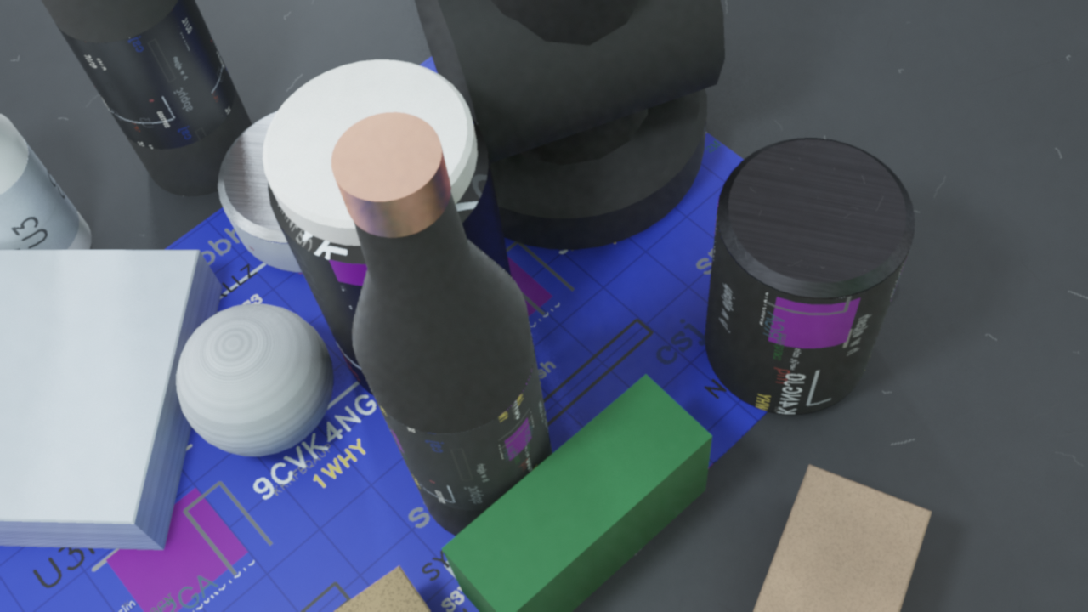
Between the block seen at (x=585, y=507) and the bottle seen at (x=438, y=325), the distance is 12 cm.
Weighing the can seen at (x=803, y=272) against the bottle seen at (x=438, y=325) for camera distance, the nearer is the bottle.
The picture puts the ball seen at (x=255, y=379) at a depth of 47 cm.
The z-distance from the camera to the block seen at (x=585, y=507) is 43 cm.
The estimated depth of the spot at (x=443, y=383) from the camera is 36 cm.
